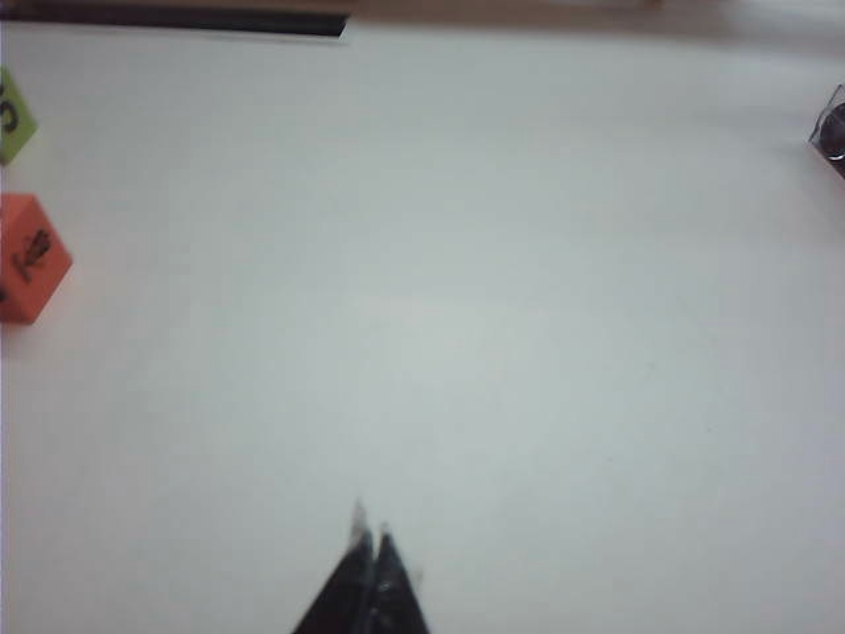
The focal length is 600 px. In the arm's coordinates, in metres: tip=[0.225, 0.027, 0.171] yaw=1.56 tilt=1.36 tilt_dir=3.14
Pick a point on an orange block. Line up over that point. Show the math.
Orange block: at (36, 260)
Spot straight below the gripper: below the image
Gap right in the image ≈ -0.218 m
Gap up in the image ≈ 0.215 m
Image right, in the arm's axes = (cos(yaw), sin(yaw)) = (cos(1.56), sin(1.56)) = (0.011, 1.000)
Image up, in the arm's axes = (-sin(yaw), cos(yaw)) = (-1.000, 0.011)
Move = gap right × image right + gap up × image up = -0.218 × (0.011, 1.000) + 0.215 × (-1.000, 0.011) = (-0.217, -0.216) m
Goal = tip + move = (0.225, 0.027) + (-0.217, -0.216) = (0.008, -0.189) m
Length of the move = √((-0.217)² + (-0.216)²) = 0.306 m
Lined up already (within 0.02 m)? 0.306 ≥ 0.02, so no
